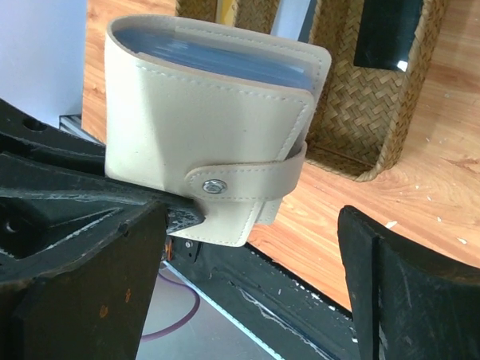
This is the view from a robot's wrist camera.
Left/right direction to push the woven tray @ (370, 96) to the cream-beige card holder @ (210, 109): left.
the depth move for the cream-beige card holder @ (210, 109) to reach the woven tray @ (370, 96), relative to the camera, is farther
